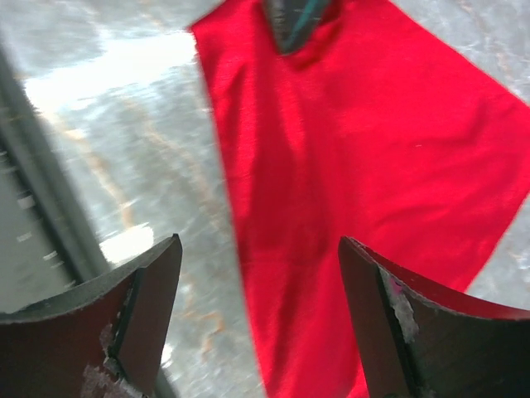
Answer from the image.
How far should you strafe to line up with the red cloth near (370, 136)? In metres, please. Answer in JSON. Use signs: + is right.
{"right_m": 0.063}
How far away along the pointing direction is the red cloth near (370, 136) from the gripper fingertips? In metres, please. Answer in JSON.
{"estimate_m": 0.064}
